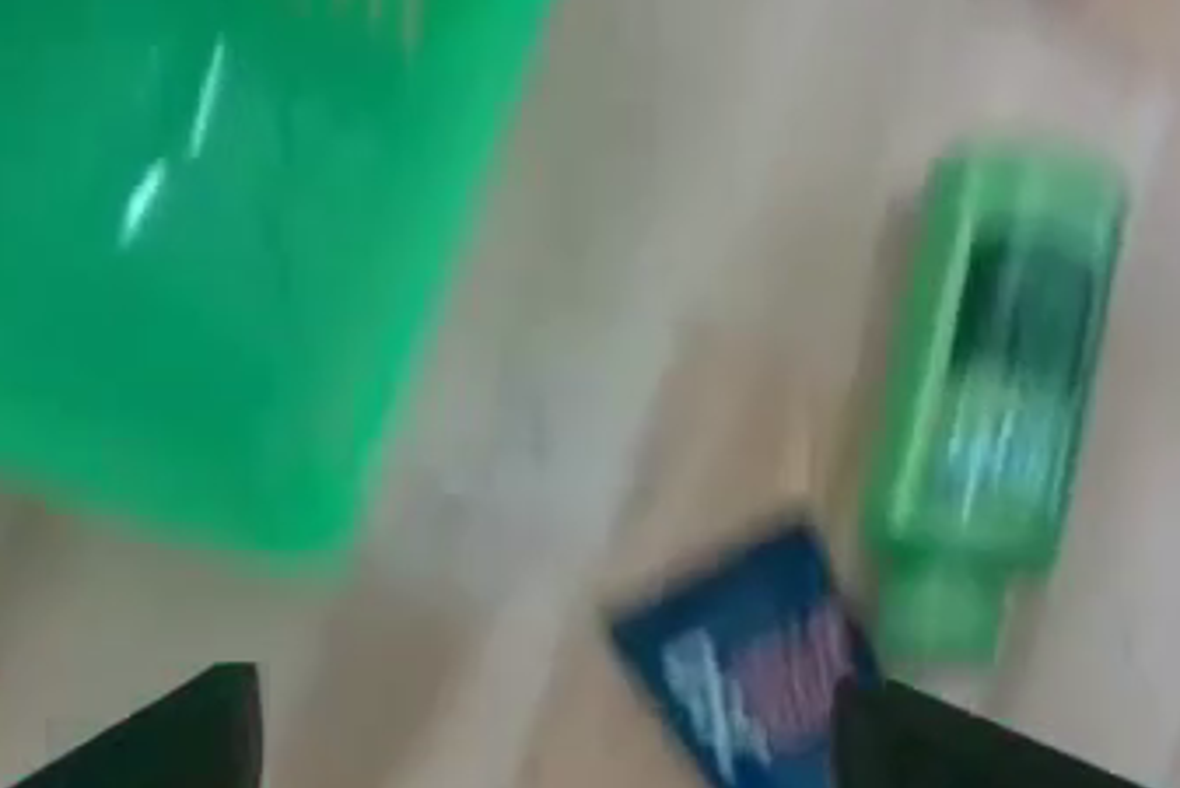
the dark tube camera distance: 20.8 centimetres.
the green bottle camera distance: 20.4 centimetres.
the green bottle tip-to-tip length: 9.9 centimetres.
